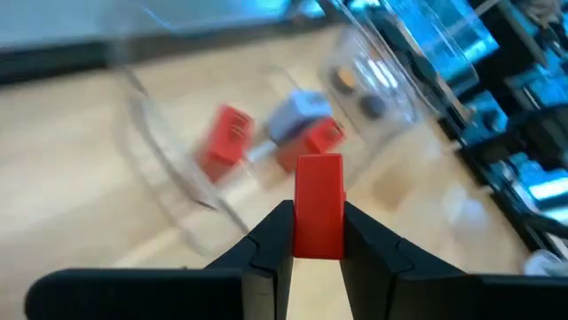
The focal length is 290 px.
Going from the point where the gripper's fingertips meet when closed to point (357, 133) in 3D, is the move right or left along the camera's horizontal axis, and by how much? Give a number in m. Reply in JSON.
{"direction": "right", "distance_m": 0.091}

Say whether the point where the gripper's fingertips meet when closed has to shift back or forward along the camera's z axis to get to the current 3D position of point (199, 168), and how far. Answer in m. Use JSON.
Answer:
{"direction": "forward", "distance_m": 0.126}

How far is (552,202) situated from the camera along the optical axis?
2.002 ft

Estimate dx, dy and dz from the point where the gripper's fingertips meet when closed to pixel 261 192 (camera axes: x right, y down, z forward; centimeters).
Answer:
(-3.5, 1.0, 17.4)

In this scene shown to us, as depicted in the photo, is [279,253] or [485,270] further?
[485,270]

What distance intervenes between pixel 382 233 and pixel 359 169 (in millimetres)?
314

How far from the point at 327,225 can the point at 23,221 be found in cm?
19.9

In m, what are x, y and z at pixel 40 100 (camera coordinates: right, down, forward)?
(-0.183, -0.046, 0.211)

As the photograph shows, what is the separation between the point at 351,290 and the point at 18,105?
253mm

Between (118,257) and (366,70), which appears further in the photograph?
(366,70)

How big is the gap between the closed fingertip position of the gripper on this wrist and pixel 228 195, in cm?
16.6

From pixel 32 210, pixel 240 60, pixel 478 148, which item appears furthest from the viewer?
pixel 478 148

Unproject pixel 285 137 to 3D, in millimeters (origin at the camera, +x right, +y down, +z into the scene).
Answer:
(-1, -27, 308)

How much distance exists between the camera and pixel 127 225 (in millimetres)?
209

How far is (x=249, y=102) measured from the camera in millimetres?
325

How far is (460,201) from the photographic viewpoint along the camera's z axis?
1.631ft

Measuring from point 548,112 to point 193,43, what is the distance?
1.801 ft

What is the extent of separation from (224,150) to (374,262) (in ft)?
0.536

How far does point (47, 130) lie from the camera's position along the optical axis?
0.675ft

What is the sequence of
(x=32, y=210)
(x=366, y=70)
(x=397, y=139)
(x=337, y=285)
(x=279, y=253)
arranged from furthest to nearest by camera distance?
1. (x=397, y=139)
2. (x=366, y=70)
3. (x=337, y=285)
4. (x=32, y=210)
5. (x=279, y=253)

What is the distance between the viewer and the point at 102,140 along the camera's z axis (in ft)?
0.732

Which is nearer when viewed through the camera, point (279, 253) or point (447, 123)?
point (279, 253)

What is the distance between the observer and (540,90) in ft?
2.579

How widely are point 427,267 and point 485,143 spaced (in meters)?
0.607

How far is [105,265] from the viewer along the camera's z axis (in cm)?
19.2

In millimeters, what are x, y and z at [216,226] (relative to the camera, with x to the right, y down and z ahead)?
(-60, 54, 245)

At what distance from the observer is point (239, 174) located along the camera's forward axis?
278 mm
